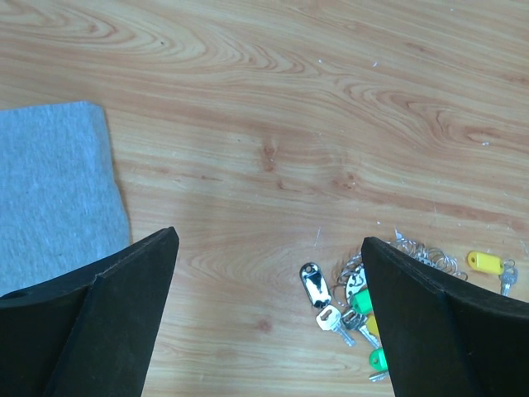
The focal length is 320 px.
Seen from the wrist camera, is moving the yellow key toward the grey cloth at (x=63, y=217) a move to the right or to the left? Left.
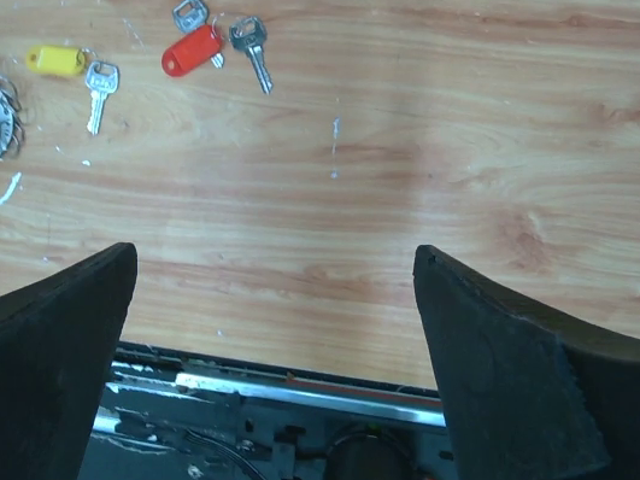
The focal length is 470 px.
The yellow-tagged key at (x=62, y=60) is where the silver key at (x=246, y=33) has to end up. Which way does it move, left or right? Left.
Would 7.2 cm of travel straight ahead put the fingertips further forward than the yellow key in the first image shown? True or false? False.
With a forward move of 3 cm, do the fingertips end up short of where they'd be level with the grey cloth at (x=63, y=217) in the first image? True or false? True.
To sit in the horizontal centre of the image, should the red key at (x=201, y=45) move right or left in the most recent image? Right.
